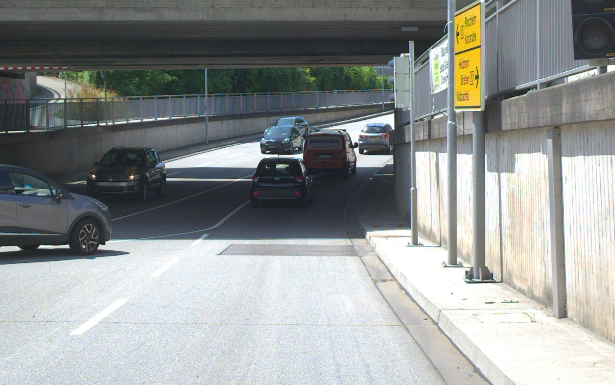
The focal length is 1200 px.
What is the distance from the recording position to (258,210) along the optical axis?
34.2m

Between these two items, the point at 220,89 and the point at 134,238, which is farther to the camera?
the point at 220,89

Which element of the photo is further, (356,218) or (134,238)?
(356,218)

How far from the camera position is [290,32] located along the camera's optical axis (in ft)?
111

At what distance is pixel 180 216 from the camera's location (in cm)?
3125

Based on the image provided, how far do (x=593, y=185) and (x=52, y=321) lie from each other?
554 centimetres

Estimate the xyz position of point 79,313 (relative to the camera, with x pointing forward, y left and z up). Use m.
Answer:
(12.84, 2.45, -1.29)

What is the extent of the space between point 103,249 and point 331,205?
15165 mm

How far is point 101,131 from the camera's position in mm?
54315

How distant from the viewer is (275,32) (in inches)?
1325

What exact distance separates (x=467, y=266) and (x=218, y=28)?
1719 centimetres

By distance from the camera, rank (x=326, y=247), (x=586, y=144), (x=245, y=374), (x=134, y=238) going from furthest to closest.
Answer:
(x=134, y=238) → (x=326, y=247) → (x=586, y=144) → (x=245, y=374)

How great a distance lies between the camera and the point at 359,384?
8848 millimetres

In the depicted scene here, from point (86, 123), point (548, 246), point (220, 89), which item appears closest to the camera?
point (548, 246)

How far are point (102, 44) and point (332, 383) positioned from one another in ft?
103

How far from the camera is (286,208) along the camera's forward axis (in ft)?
113

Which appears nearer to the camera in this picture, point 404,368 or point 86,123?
point 404,368

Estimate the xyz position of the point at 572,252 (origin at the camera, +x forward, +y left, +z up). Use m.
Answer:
(11.04, -2.44, -0.55)

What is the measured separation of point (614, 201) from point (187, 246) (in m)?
14.1

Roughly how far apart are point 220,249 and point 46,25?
415 inches

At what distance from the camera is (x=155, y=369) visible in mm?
9342

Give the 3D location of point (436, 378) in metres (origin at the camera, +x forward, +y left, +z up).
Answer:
(9.16, -0.98, -1.41)

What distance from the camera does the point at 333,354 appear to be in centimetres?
1022
